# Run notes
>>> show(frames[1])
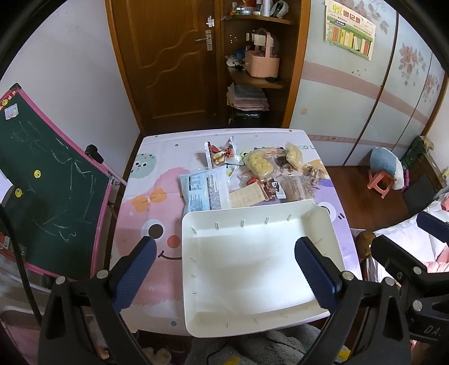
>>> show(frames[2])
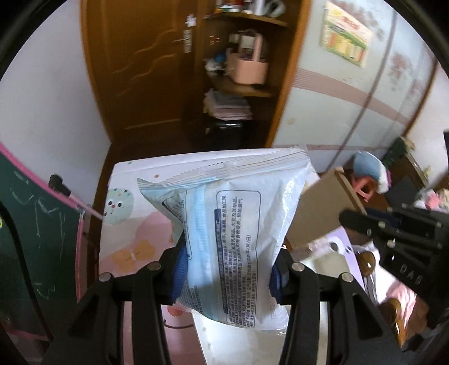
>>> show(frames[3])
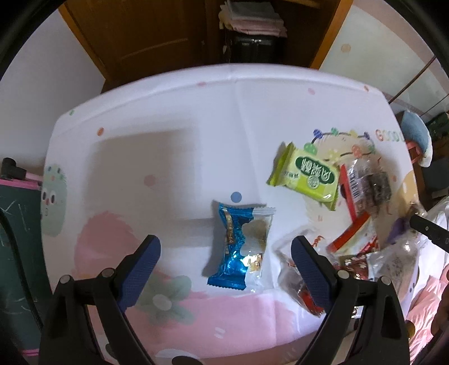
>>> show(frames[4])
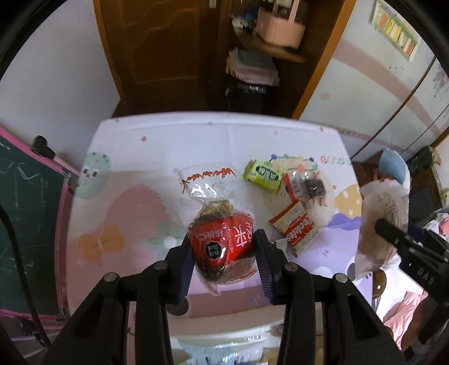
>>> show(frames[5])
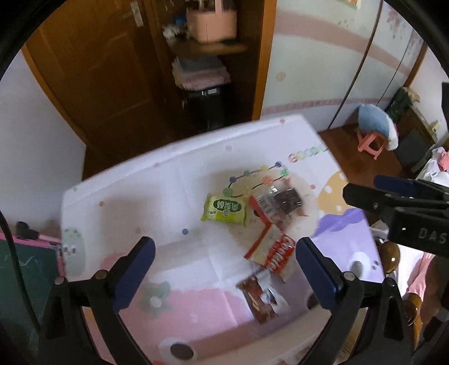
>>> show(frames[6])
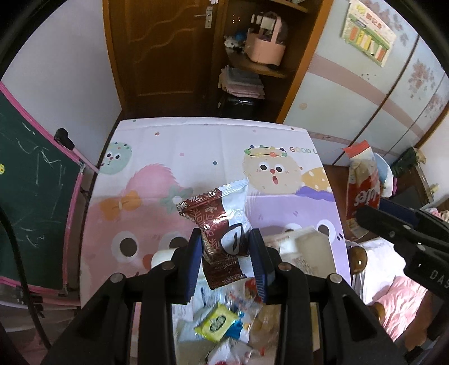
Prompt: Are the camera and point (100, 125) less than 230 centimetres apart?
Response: yes

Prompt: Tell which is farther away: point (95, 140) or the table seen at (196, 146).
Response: point (95, 140)

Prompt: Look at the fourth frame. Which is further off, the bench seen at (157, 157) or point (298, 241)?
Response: the bench seen at (157, 157)

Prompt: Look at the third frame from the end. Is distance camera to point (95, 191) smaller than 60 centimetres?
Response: yes

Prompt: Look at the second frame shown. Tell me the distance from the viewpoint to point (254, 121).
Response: 108.5 centimetres

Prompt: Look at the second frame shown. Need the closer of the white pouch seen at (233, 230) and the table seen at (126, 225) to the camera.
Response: the white pouch

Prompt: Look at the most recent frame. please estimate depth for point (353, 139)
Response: 108.9 centimetres

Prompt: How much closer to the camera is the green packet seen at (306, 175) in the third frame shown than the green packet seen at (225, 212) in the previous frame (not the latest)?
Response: 12.4 centimetres

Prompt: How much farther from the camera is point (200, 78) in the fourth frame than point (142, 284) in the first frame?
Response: 85.9 centimetres

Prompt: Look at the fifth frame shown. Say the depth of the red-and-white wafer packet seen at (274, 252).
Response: 24.5 centimetres

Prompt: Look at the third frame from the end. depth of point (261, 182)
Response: 30.0 centimetres

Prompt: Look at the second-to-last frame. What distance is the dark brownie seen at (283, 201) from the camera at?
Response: 27.8 centimetres

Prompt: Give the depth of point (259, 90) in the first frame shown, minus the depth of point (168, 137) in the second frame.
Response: -32.6 centimetres

